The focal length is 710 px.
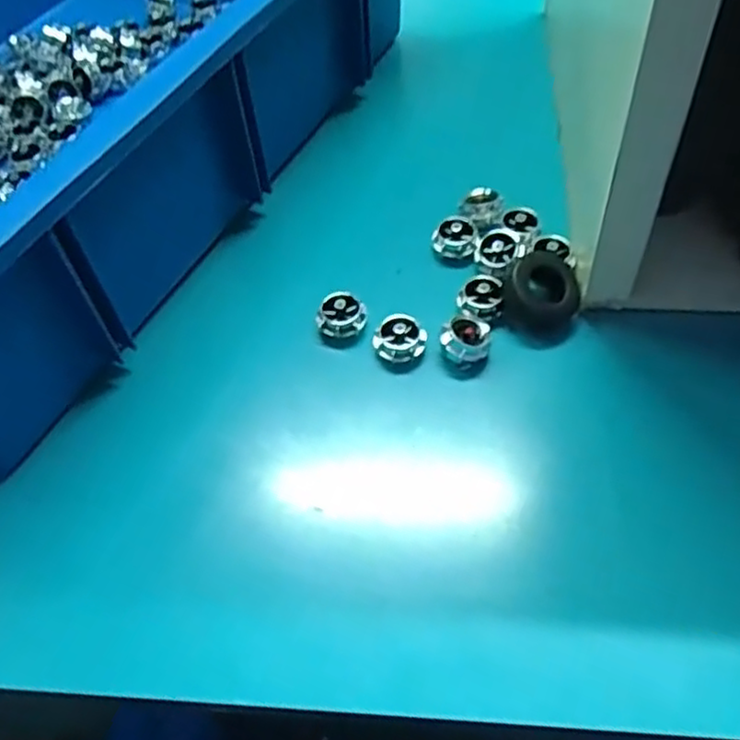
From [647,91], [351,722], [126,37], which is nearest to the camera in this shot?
[647,91]

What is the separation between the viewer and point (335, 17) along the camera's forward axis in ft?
1.45

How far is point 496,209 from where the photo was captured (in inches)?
15.98

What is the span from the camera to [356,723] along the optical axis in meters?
0.86

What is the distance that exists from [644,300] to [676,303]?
1.6cm

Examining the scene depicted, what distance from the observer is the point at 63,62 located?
0.52 meters

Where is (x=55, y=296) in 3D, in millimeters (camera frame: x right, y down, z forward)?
(-140, -33, 315)

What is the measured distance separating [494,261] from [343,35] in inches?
7.57

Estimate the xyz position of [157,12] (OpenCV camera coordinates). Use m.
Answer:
(-0.173, -0.292, 0.576)

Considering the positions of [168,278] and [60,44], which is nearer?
[168,278]

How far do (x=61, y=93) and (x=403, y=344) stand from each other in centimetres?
33.3

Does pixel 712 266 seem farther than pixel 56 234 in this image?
Yes

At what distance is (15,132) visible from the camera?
480 mm

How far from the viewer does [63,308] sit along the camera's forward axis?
32.3 cm

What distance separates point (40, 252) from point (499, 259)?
22.5 centimetres

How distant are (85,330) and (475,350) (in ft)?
0.62

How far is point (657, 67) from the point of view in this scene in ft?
0.85

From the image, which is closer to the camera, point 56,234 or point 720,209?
point 56,234

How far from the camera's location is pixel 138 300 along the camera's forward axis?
15.87 inches

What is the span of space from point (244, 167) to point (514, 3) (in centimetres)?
29.1

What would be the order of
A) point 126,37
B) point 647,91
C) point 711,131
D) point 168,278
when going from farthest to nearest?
point 126,37 → point 168,278 → point 711,131 → point 647,91

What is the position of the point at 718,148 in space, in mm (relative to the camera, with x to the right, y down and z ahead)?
(181, -115, 366)

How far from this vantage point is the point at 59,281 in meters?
0.30
